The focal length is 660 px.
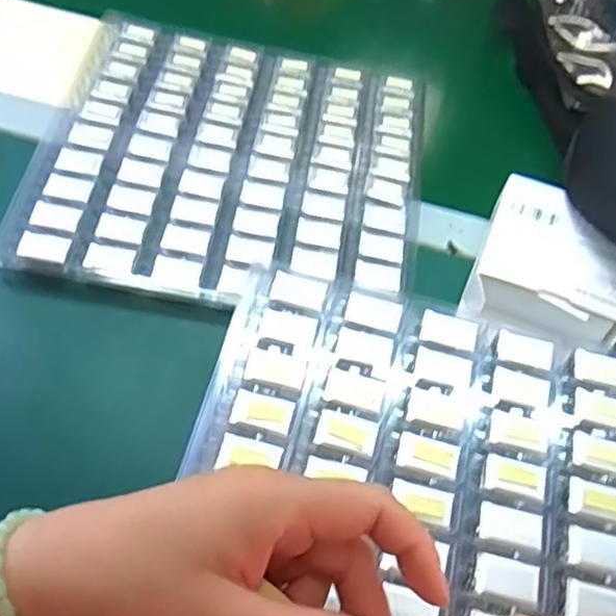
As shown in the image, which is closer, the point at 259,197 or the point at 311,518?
the point at 311,518

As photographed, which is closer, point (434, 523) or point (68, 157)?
point (434, 523)

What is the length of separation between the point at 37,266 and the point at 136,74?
0.628 feet

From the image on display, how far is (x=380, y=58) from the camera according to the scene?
74.6cm

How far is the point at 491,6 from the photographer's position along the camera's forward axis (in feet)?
2.278

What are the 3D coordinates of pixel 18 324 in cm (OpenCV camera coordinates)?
(-18.4, 1.2, 41.7)

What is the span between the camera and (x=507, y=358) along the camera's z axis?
36.8 cm

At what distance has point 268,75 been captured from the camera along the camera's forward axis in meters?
0.566

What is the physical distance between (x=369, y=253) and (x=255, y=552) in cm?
28.2

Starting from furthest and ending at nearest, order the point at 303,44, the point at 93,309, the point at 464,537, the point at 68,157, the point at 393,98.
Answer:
the point at 303,44 > the point at 393,98 > the point at 68,157 > the point at 93,309 > the point at 464,537

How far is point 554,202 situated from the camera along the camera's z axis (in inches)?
18.79

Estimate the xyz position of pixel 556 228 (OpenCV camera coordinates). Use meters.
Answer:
(0.164, -0.048, 0.469)

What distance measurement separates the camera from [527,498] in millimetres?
317

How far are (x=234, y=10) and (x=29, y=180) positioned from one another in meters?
0.407

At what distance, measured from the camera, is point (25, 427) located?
39.4 cm

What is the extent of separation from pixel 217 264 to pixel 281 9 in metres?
0.447

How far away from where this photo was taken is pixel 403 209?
19.08 inches

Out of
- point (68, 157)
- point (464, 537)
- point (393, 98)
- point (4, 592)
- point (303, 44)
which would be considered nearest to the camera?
point (4, 592)

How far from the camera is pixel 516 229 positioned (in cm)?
46.8

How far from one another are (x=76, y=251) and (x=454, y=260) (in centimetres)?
25.3

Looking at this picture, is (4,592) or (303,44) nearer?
(4,592)

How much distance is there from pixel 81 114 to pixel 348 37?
35.4cm

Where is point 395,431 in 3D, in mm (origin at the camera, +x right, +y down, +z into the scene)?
(44, 64, 331)
